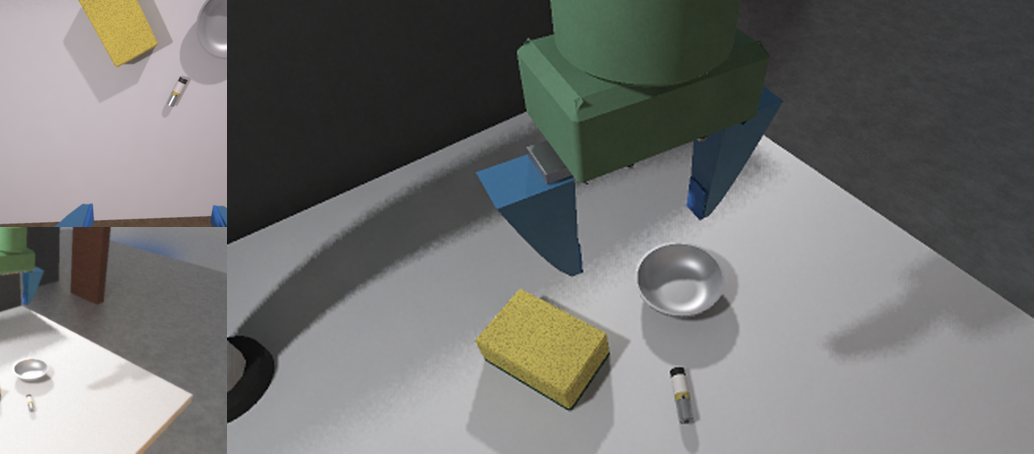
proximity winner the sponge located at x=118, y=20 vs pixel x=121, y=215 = the sponge located at x=118, y=20
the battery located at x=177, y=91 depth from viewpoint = 365 millimetres
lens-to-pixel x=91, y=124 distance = 421 millimetres
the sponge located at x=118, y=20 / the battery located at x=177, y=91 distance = 141 millimetres
